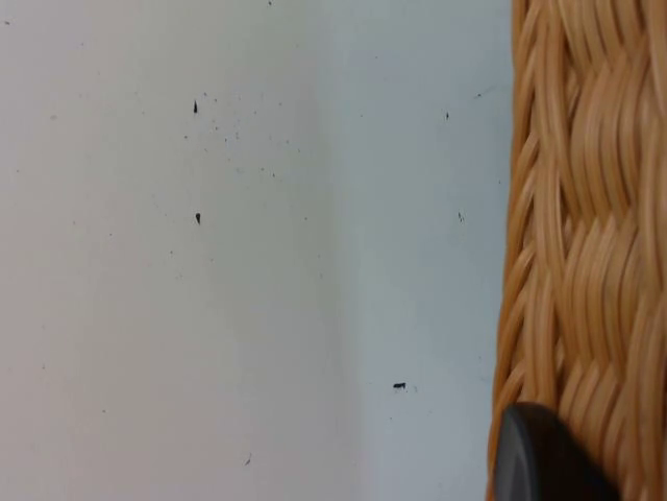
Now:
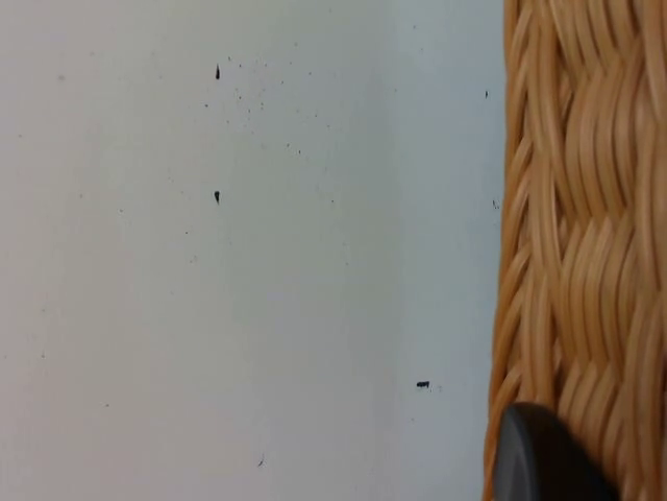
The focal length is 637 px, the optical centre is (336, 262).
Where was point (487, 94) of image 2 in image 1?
[448, 115]
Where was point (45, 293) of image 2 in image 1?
[42, 310]
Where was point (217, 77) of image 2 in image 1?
[195, 111]
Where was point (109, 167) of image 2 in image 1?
[98, 195]
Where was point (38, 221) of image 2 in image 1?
[34, 246]
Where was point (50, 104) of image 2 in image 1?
[43, 141]
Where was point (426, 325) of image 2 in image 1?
[400, 330]
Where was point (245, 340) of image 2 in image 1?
[228, 349]
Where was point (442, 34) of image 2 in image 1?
[403, 63]
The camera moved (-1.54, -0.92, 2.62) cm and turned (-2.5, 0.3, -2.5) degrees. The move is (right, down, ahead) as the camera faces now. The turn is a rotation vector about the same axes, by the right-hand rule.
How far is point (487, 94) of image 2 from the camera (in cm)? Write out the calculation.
In image 1: (448, 115)
Lens distortion: small
With the camera's turn undone = (448, 115) rotated by (2.5, -0.3, 2.5) degrees = (453, 91)
Shift in x = 453 - 487 = -34 px
Pixels from centre = 453 - 336 = 117 px
Depth = (focal length · move right - pixels from centre · move ahead) / shift = (637 · (-1.54) - 117 · 2.62) / (-34) = (-980.98 - 306.54) / (-34) = -1287.52 / (-34) = 37.9 cm
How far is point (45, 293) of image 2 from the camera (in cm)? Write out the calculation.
In image 1: (42, 310)
Lens distortion: small
With the camera's turn undone = (42, 310) rotated by (2.5, -0.3, 2.5) degrees = (37, 269)
Shift in y = 269 - 293 = -24 px
Pixels from centre = 269 - 262 = 7 px
Depth = (focal length · move down - pixels from centre · move ahead) / shift = (637 · (-0.92) - 7 · 2.62) / (-24) = (-586.04 - 18.34) / (-24) = -604.38 / (-24) = 25.2 cm
